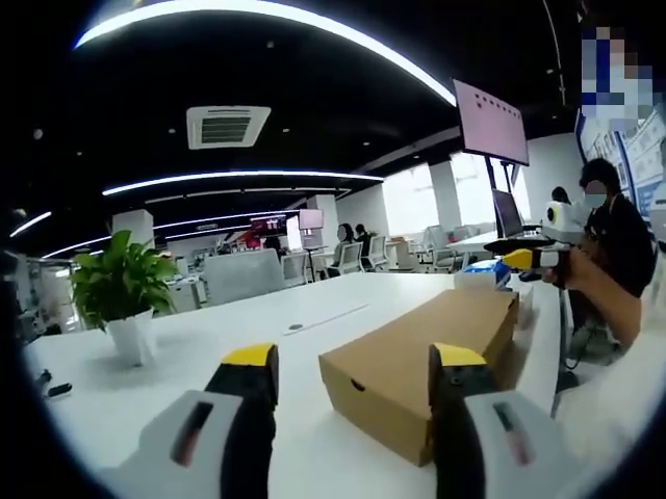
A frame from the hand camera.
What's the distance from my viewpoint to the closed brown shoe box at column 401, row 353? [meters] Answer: 0.21 metres
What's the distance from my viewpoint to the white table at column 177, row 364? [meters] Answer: 0.34 metres
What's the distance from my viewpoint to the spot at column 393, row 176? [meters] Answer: 5.41 metres
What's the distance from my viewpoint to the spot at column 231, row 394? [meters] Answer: 0.06 metres
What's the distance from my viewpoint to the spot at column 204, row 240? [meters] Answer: 4.72 metres
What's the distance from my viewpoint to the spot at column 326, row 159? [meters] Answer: 4.17 metres
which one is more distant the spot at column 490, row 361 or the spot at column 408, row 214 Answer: The spot at column 408, row 214
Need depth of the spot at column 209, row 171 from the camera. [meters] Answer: 3.09 metres
